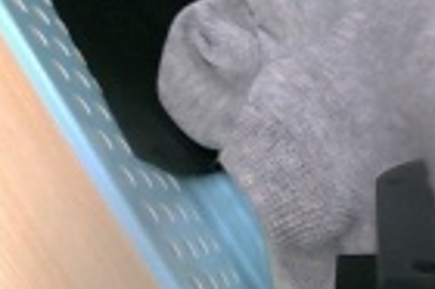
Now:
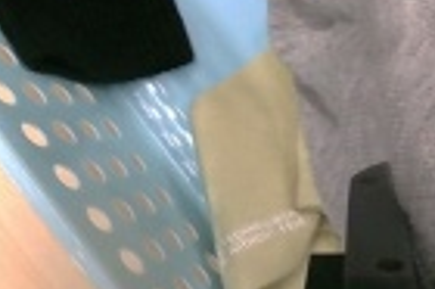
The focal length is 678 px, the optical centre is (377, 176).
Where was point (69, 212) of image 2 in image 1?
[177, 276]
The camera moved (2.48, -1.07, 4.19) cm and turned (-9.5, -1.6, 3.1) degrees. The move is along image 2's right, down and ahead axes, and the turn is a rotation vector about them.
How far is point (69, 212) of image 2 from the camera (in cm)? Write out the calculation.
In image 1: (177, 276)
Lens distortion: small
Without the rotation = (177, 276) rotated by (9.5, 1.6, -3.1) degrees = (202, 173)
Shift in x = 202 - 69 = 133 px
Pixels from centre = 202 - 377 = -175 px
Depth = (focal length * move right - pixels from centre * move ahead) / shift = (678 * 2.48 - (-175) * 4.19) / 133 = (1681.44 - (-733.25)) / 133 = 2414.69 / 133 = 18.2 cm
